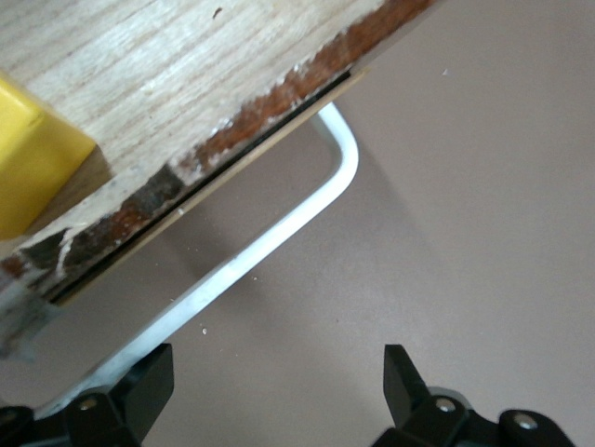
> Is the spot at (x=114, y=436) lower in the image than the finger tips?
Yes.
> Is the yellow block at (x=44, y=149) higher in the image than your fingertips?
Yes.
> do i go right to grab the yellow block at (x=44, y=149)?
No.
